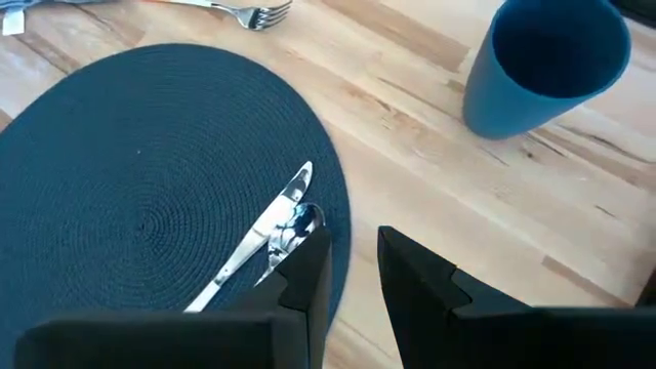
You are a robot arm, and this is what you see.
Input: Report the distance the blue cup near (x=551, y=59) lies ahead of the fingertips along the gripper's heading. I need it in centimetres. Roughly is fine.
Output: About 17 cm.
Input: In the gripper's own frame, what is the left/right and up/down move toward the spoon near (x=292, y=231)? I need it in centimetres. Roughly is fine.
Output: To line the gripper up with the spoon near (x=292, y=231) in its own frame, it should move 4 cm to the left and 8 cm down.
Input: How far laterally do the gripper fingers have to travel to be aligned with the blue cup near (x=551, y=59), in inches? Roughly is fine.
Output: About 6 in to the right.
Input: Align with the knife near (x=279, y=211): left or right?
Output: My answer: left.
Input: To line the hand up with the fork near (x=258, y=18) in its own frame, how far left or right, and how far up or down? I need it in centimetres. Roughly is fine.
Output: The in-plane displacement from the gripper axis to the fork near (x=258, y=18) amounts to 8 cm to the left and 10 cm up.
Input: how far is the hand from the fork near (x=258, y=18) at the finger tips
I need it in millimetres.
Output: My estimate: 309 mm.
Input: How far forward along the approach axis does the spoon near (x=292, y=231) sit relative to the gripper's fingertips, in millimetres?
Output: The spoon near (x=292, y=231) is 159 mm ahead.
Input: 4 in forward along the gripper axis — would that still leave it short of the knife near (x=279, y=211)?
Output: Yes.
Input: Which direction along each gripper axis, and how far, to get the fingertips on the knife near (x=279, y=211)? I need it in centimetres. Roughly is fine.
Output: You'd move 5 cm to the left, 7 cm down and 17 cm forward.
